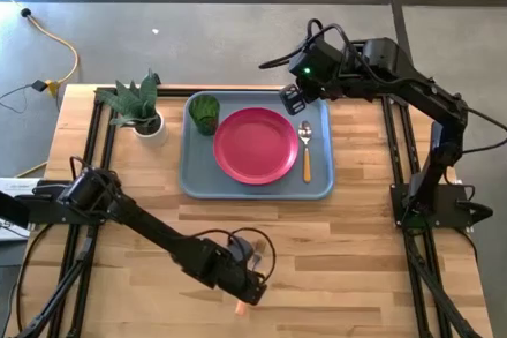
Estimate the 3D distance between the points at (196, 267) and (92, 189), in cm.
24.5
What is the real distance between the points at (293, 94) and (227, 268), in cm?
37.7
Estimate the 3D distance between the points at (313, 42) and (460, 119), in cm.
28.1
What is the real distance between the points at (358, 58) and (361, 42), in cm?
13.7
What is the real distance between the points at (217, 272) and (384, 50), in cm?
51.1
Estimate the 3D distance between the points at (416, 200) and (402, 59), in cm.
47.1
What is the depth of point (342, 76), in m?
0.57
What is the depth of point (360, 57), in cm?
72.4
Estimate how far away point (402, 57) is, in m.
0.57
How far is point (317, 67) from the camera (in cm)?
59.0
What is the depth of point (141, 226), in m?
0.67
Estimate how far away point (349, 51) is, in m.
0.59
